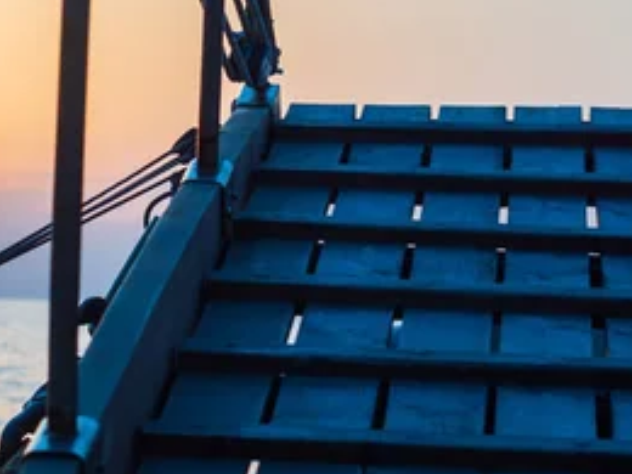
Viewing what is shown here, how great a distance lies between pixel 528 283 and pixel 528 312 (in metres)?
0.12

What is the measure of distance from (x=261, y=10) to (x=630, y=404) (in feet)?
7.10

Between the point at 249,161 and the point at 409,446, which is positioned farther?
the point at 249,161

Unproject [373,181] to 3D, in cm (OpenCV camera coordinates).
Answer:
(15, -15, 519)

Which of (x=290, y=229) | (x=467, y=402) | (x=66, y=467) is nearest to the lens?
(x=66, y=467)

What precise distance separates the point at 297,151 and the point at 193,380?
140 centimetres

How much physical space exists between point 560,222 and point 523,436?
115cm

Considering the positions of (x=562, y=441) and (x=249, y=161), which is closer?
(x=562, y=441)

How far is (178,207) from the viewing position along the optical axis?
4654mm

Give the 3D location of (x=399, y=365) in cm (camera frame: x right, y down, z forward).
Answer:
(18, 28, 421)

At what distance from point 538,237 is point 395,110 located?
109 cm

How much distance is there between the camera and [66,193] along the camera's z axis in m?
3.51

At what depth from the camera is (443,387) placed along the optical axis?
420 cm

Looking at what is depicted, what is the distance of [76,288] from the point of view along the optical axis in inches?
140

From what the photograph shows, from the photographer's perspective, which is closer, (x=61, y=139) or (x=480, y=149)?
(x=61, y=139)

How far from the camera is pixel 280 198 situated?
517 cm

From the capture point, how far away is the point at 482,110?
18.9ft

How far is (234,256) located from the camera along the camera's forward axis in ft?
15.8

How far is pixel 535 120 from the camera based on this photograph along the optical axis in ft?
18.5

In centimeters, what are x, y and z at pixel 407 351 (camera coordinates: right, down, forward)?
(20, 25, 429)

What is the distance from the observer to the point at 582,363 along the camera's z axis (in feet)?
13.7

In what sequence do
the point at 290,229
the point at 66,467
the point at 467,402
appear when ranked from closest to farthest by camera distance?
the point at 66,467 → the point at 467,402 → the point at 290,229

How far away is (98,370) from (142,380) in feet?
0.59
